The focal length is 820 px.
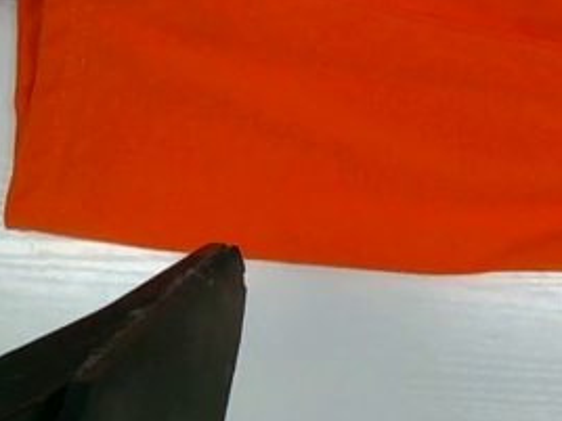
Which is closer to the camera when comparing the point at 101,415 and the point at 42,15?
the point at 101,415

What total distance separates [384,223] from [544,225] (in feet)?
0.241

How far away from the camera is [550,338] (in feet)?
1.180

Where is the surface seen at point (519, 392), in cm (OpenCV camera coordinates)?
(10.6, 8.2, 35.8)

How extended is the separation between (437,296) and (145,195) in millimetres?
132

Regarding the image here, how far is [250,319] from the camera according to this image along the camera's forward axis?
14.06 inches

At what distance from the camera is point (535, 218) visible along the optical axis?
0.362 metres

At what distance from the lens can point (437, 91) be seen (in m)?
0.364

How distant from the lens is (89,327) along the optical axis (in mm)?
110

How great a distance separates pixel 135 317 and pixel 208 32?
10.50 inches

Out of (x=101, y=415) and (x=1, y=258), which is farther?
(x=1, y=258)

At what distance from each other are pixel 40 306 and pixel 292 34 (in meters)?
0.153

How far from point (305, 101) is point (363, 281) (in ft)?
0.272

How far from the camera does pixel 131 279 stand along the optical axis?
1.171 feet

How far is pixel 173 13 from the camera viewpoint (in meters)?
0.361

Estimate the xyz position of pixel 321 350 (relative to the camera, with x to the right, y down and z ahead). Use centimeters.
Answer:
(1.8, 6.0, 35.7)

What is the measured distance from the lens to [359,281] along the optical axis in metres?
0.359

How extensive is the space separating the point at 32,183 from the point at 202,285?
24.6 centimetres

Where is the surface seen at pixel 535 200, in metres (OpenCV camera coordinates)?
(0.116, -0.004, 0.362)

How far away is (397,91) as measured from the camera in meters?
0.364
